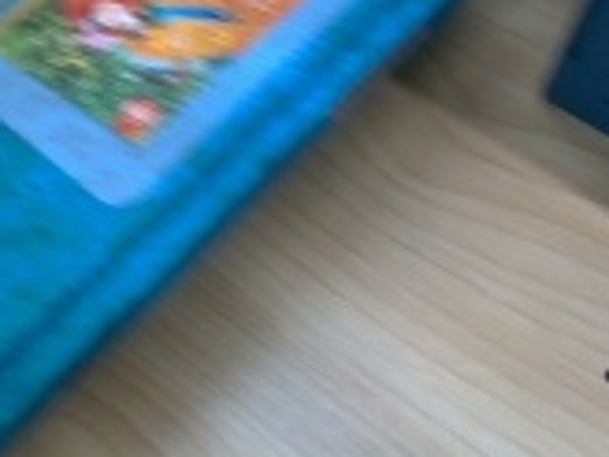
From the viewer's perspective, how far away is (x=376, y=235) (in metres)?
0.182

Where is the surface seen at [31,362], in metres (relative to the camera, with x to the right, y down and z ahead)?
(-0.040, 0.020, 0.117)

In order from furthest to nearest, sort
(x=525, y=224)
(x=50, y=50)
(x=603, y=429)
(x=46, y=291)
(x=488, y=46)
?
1. (x=488, y=46)
2. (x=525, y=224)
3. (x=603, y=429)
4. (x=50, y=50)
5. (x=46, y=291)

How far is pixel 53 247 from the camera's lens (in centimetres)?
12.3

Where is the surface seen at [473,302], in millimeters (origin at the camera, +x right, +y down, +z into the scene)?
(35, 15, 176)

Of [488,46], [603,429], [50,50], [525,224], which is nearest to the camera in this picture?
[50,50]

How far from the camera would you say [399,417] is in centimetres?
16.3

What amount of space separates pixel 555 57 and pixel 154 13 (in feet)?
0.364

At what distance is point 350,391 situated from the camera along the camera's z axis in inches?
6.47

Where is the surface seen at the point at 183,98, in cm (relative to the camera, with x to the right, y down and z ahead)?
(-2.1, -2.3, 13.7)

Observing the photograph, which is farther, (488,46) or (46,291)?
(488,46)

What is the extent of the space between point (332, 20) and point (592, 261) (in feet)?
0.262

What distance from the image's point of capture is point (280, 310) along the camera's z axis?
172 mm

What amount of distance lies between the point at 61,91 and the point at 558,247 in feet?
0.366

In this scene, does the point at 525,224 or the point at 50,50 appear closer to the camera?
the point at 50,50

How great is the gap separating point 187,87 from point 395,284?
6.6 cm

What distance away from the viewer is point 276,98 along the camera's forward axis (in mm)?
139

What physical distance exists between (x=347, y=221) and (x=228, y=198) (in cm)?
5.6

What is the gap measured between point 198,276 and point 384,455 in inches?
2.03

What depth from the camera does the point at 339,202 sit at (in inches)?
7.29

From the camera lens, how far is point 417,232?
0.600 ft

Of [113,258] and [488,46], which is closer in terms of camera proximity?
[113,258]

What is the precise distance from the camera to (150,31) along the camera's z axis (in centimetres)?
14.4
